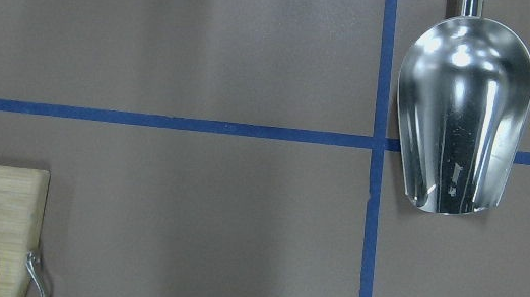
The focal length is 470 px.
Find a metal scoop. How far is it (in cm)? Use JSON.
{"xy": [466, 79], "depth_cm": 33.7}
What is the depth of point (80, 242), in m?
0.37
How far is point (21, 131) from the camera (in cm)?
38.5
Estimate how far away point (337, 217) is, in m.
0.37
